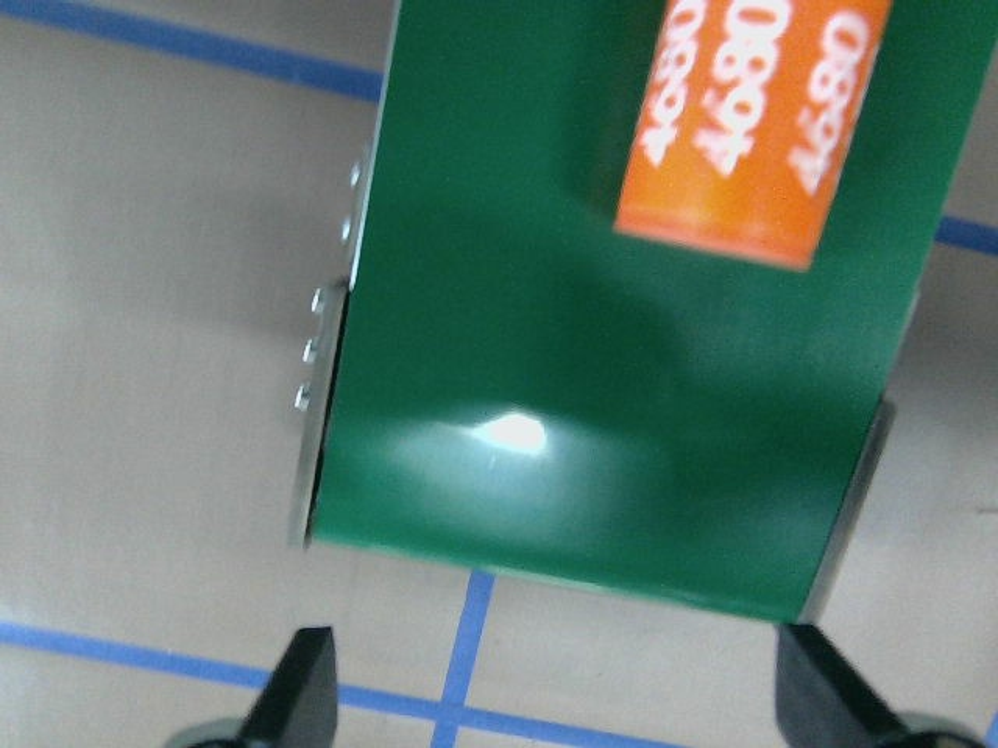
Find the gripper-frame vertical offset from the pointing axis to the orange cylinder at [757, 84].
It's 0.123 meters up.
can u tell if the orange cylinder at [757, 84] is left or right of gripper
Right, judging by the image.
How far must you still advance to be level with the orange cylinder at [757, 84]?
Something like 0.014 meters.
